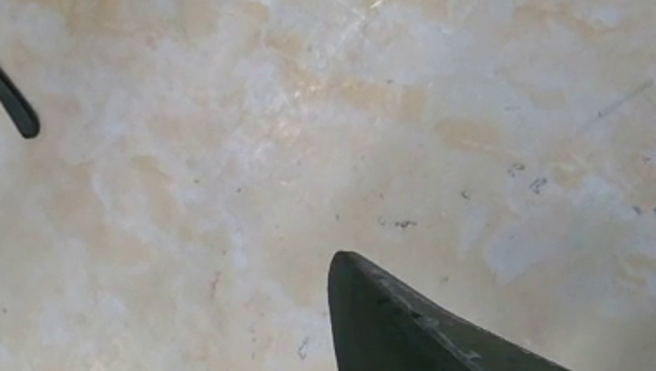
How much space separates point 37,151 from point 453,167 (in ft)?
0.57

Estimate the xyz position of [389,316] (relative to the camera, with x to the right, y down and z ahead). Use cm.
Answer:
(0.8, 1.9, 11.7)

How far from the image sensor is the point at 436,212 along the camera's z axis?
228 mm

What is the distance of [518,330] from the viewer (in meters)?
0.22

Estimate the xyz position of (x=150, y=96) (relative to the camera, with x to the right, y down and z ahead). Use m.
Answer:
(-0.067, -0.034, 0.275)

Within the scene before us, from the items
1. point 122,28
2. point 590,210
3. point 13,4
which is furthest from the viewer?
point 13,4

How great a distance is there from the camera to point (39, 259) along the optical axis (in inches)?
11.83

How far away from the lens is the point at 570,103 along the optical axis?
21.3 centimetres

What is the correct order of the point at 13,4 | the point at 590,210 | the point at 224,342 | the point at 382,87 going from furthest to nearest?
the point at 13,4
the point at 224,342
the point at 382,87
the point at 590,210

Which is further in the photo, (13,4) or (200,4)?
(13,4)

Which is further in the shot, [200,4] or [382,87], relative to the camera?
[200,4]

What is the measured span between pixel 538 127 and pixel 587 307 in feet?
0.16

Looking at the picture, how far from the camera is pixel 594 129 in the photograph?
0.21 meters

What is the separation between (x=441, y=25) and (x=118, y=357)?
16.8cm

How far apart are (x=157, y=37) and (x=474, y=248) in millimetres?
136

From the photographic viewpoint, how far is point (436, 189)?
0.23 m

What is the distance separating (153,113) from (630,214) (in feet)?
0.52

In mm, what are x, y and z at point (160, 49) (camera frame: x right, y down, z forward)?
(-62, -51, 272)

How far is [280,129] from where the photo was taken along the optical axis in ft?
0.82

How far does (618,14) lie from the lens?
0.681 ft

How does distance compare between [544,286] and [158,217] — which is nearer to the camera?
[544,286]

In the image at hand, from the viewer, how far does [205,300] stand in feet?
0.86
